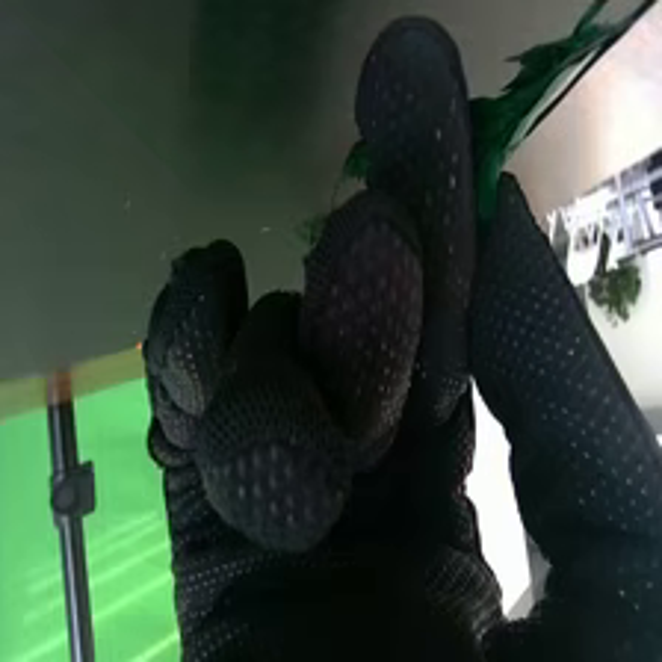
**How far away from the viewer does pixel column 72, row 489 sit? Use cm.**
34

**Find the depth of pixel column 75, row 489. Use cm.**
34

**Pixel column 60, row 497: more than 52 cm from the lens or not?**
No.

